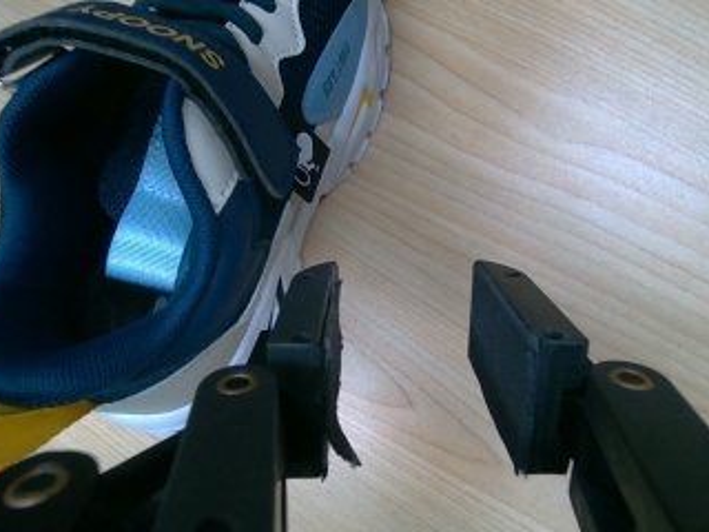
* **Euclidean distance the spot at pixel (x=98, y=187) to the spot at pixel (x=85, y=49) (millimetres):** 44
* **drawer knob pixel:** drawer knob not found
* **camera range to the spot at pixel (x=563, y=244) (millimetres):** 186
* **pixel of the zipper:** not in this picture
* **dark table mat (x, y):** no dark table mat visible
